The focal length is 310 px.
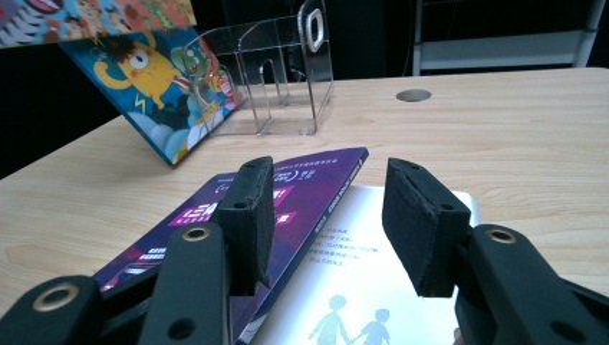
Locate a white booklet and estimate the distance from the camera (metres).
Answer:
[372,286], 0.160 metres

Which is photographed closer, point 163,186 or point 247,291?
point 247,291

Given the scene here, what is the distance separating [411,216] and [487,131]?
313 mm

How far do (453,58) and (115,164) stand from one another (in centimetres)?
177.1

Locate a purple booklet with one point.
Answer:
(287, 187)

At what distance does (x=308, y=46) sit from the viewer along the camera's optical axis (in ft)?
1.173

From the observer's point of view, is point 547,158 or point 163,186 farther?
point 163,186

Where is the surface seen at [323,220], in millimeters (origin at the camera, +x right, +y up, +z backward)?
(12, -27, -181)

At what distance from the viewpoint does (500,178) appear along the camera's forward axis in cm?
27.3

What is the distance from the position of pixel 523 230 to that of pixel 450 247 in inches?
7.52

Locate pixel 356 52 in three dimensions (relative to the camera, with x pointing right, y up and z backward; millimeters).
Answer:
(301, 677, -1737)

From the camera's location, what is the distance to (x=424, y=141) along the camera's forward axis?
0.346 m

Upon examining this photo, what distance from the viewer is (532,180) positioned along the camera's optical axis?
0.867ft

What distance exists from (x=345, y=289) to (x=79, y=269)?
23.8 cm

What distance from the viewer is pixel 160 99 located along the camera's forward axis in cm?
40.0

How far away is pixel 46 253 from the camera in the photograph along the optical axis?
292 mm

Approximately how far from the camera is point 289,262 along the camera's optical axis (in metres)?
0.158

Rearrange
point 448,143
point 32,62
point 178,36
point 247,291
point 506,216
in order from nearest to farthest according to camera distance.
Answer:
1. point 247,291
2. point 506,216
3. point 448,143
4. point 178,36
5. point 32,62

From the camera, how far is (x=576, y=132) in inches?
12.27
